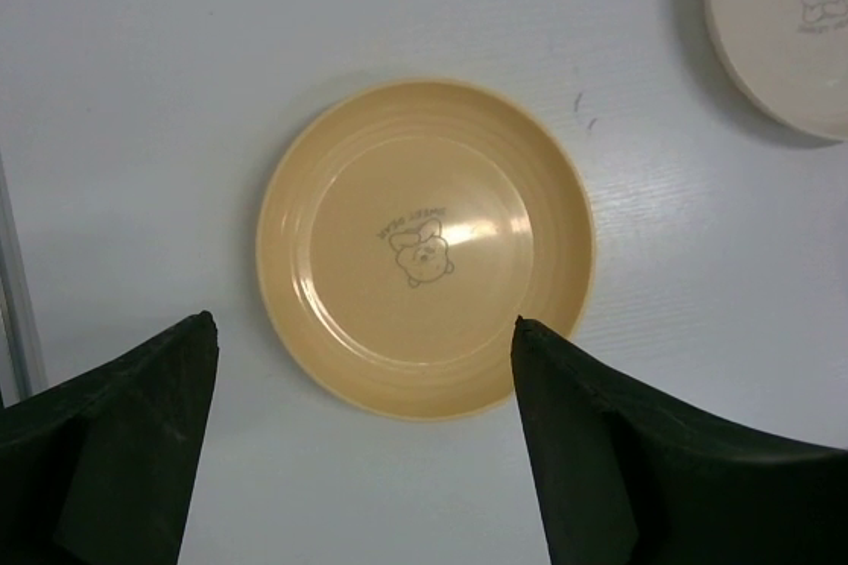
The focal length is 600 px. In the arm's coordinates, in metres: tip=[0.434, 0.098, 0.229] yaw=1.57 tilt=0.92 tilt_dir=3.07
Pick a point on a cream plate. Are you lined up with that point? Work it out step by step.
Cream plate: pixel (427, 216)
Where the gripper would land if it went straight down: (351, 304)
Error right in the image ≈ 0.046 m
Error up in the image ≈ 0.053 m
Image right, in the arm's axes = (cos(yaw), sin(yaw)) = (cos(1.57), sin(1.57)) = (0.001, 1.000)
Image up, in the arm's axes = (-sin(yaw), cos(yaw)) = (-1.000, 0.001)
Move = error right · image right + error up · image up = 0.046 · (0.001, 1.000) + 0.053 · (-1.000, 0.001) = (-0.053, 0.046) m
New position = tip + move = (0.434, 0.098) + (-0.053, 0.046) = (0.381, 0.144) m
Length of the move = √((-0.053)² + 0.046²) = 0.070 m
Lined up (within 0.02 m)? 0.070 ≥ 0.02, so no
